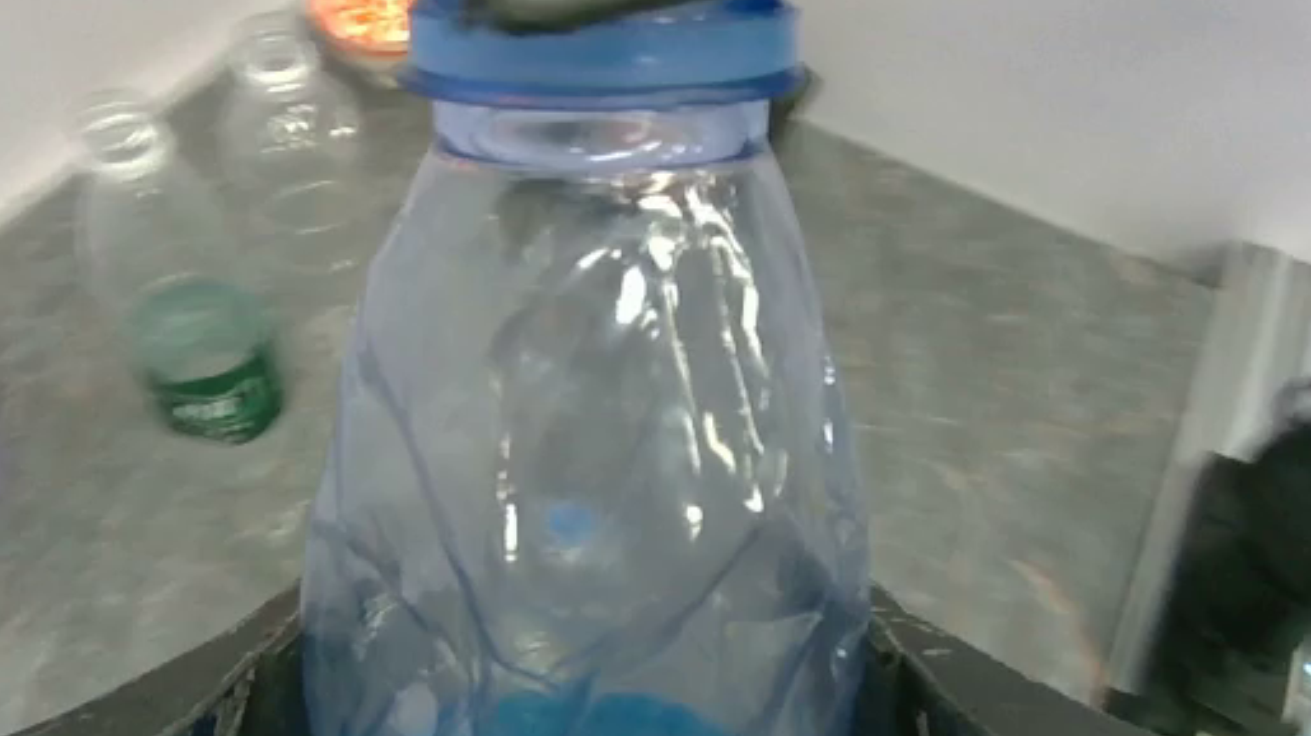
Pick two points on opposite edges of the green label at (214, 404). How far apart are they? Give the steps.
Physical size: about 5.5 cm
Opposite edges: (165, 418), (280, 386)
Size in pixels = sqrt((280 - 165)^2 + (418 - 386)^2) = 119 px
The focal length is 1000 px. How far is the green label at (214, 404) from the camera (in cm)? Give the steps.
Distance from the camera = focal length * physical size / size in pixels = 1000 * 5.5 / 119 = 46.2 cm
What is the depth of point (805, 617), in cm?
9.4
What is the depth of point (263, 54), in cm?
43.1
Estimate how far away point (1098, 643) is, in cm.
51.2
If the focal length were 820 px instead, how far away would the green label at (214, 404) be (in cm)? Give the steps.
Distance from the camera = focal length * physical size / size in pixels = 820 * 5.5 / 119 = 37.9 cm
